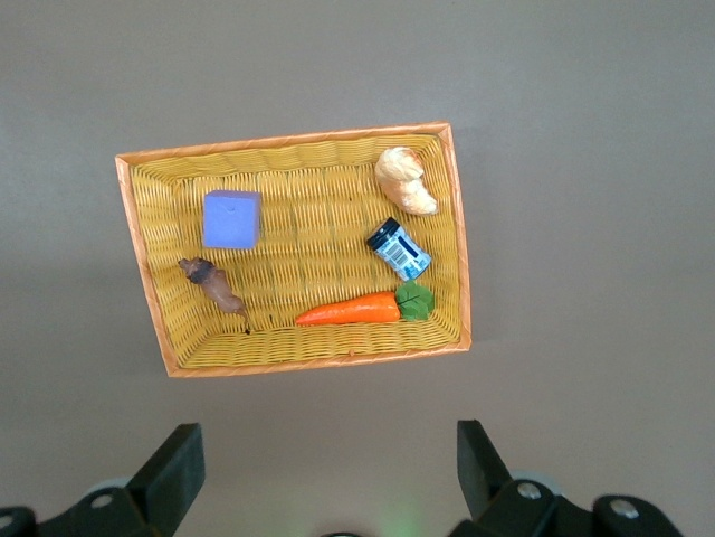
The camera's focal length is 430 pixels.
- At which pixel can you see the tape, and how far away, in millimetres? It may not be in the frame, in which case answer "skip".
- skip
